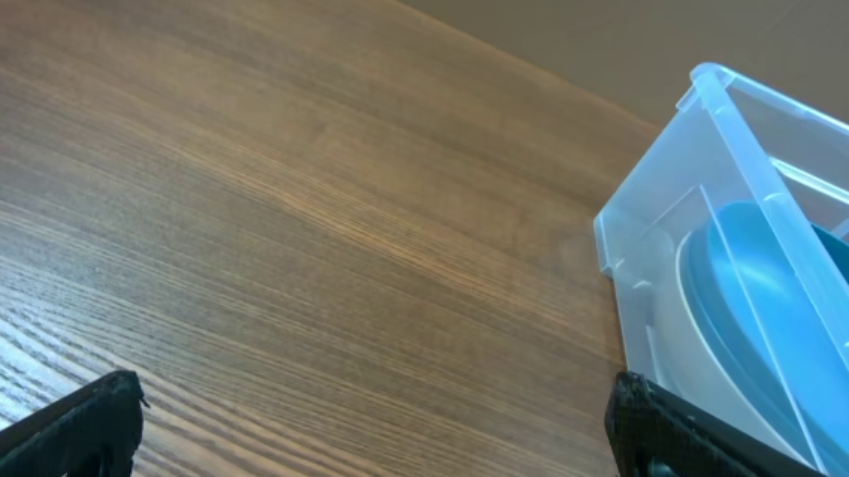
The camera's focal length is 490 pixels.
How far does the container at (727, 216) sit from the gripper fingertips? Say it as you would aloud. twenty-six centimetres
